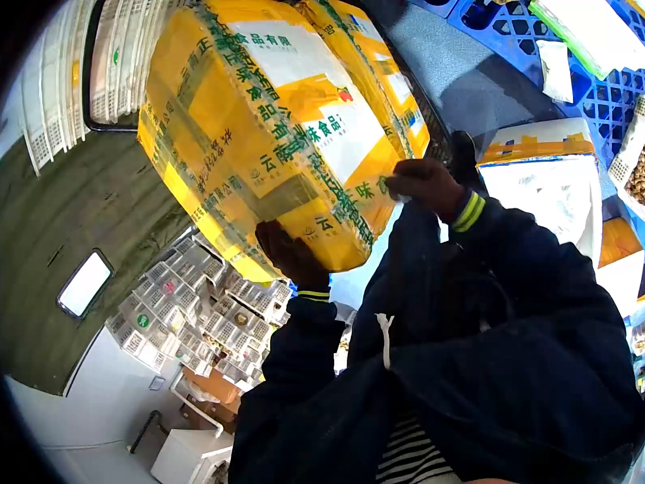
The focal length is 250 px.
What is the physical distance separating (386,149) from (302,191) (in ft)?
0.90

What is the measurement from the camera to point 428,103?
704mm

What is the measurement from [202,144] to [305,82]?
202mm

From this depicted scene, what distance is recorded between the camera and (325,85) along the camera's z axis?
387mm

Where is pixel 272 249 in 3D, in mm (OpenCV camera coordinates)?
(-91, 13, 448)

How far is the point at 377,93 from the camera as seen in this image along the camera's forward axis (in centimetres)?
47.9

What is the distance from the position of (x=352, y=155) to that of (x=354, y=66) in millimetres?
256

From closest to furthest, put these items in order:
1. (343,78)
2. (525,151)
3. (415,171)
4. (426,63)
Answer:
(415,171), (343,78), (525,151), (426,63)

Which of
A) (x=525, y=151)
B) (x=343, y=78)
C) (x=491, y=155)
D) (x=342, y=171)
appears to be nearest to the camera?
(x=342, y=171)

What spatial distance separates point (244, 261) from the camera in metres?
0.60

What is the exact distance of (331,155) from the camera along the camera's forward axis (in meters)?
0.36

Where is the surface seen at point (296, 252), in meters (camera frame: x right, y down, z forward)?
(-0.045, 0.018, 0.434)

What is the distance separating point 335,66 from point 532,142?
0.63 m

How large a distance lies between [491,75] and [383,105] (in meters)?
0.59

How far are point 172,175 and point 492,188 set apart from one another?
36.26 inches

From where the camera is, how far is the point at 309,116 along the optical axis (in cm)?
33.9

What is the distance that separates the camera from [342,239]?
14.65 inches

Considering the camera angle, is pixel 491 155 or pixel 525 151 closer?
pixel 525 151

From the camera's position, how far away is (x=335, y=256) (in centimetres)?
40.7

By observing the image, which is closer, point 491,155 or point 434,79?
point 491,155

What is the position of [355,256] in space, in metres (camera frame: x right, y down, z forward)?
(0.052, 0.023, 0.387)

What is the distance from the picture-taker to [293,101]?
320mm

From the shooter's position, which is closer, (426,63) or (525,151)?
(525,151)
